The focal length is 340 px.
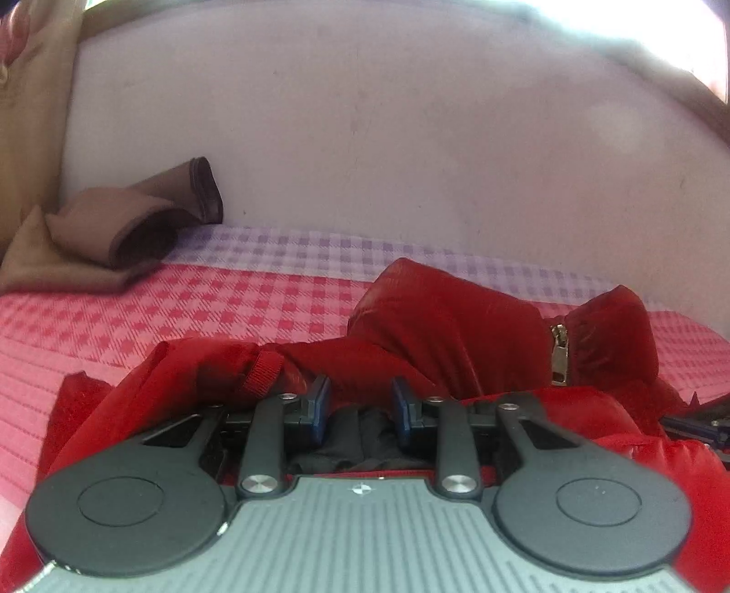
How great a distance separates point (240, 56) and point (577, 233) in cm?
44.9

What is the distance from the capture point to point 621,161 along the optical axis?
0.970ft

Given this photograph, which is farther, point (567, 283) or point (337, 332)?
point (567, 283)

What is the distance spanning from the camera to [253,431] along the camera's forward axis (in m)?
0.08

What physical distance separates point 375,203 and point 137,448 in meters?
0.34

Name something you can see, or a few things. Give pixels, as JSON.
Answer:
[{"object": "red jacket", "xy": [452, 319]}]

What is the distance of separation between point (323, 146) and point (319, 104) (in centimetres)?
4.8

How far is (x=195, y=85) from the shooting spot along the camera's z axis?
310 millimetres

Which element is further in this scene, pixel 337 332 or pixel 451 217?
pixel 451 217

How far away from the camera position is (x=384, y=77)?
0.30 metres

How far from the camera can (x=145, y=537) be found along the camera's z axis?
0.04m

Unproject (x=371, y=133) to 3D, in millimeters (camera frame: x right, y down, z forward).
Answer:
(11, -181, 329)

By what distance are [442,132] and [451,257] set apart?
142mm

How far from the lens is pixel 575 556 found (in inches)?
1.51

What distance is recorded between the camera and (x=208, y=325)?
253 mm

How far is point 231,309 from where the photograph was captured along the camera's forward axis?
27.5 cm

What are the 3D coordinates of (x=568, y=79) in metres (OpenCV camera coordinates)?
(0.235, -0.254, 0.267)
